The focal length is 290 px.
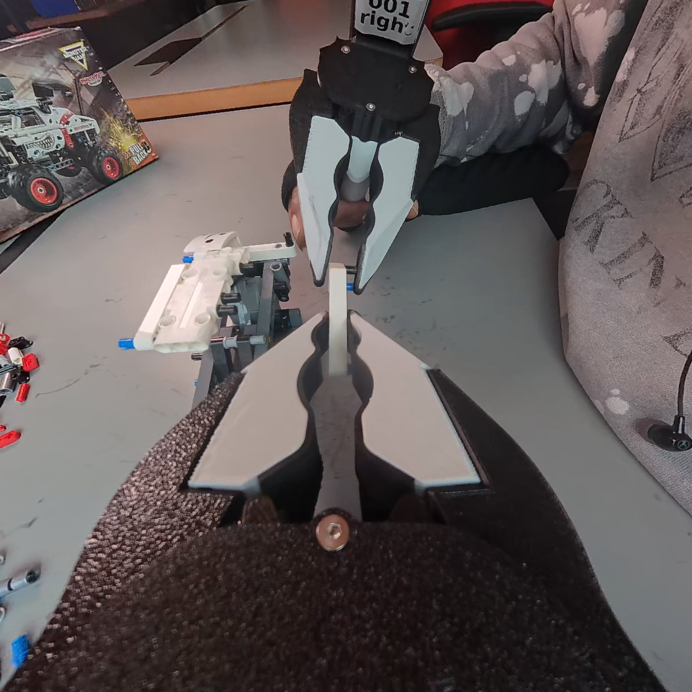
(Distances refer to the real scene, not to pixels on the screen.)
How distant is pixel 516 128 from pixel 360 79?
199 mm

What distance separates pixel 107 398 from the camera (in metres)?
0.218

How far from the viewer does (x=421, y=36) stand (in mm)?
570

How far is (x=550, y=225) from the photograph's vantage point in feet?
0.900

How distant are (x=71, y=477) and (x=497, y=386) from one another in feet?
0.926

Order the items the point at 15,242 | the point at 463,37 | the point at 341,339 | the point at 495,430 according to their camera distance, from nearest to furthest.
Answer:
the point at 495,430, the point at 341,339, the point at 15,242, the point at 463,37

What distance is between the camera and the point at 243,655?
39 millimetres

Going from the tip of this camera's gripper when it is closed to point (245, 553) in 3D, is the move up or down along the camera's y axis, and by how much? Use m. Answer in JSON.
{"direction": "down", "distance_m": 0.049}

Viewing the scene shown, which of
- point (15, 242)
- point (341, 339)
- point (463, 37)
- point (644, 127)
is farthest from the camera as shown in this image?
point (463, 37)

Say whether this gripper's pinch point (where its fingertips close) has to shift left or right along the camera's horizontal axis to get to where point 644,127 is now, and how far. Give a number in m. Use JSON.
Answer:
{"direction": "right", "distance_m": 0.168}

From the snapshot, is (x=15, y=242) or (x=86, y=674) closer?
(x=86, y=674)

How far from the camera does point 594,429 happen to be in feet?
0.557

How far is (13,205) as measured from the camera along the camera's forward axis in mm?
352

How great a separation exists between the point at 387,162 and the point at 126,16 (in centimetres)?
372.8

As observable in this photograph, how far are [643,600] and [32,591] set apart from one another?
0.982ft

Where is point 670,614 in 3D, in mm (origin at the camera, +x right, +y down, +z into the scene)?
(140, 115, 125)

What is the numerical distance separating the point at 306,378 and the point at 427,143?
0.174 m

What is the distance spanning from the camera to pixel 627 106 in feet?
0.575

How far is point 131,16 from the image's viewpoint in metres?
2.343

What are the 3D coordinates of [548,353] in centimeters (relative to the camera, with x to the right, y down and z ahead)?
(14.0, 0.5, 20.0)

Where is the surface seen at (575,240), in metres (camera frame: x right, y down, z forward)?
(0.156, -0.072, 0.198)

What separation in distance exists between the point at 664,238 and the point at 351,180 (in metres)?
0.183

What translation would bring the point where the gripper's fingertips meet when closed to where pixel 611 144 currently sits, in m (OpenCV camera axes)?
(0.167, -0.113, 0.030)

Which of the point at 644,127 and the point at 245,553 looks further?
the point at 644,127

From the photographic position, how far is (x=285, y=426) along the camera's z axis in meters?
0.077

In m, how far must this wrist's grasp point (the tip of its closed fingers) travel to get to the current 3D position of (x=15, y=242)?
0.475
